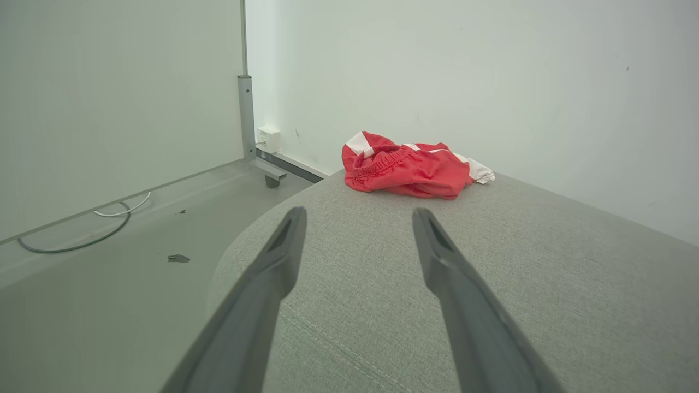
Prompt: The red cloth is how far from the camera? A rough figure will do.
Response: about 0.35 metres

Prompt: Report the longest visible dimension of the red cloth. A rough figure will do.
Response: about 0.20 metres

